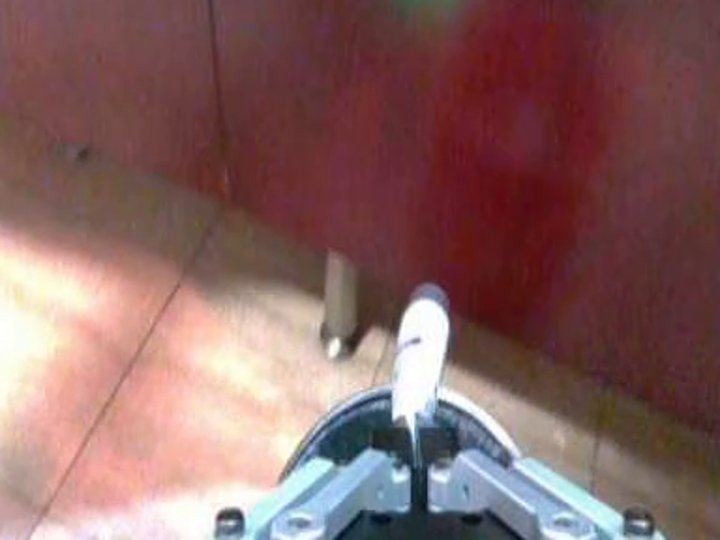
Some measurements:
How far does the spot at pixel column 366, row 109 lie from the point of view of this shot? Tell me briefly.
Around 22.7 inches.
Distance of the spot at pixel column 494, row 274 from camera < 40 inches? Reply YES or NO.
YES.
Please tell me the depth of the spot at pixel column 623, row 428 as seen from the camera. Tell me briefly.
It's 33.0 inches away.
Compare the depth of the spot at pixel column 272, row 270 and the spot at pixel column 72, row 512; which is closer to the camera? Tell me briefly.
The nearer one is the spot at pixel column 72, row 512.
Can you tell if the spot at pixel column 662, row 488 is more than 55 inches away from the camera? Reply YES or NO.
NO.
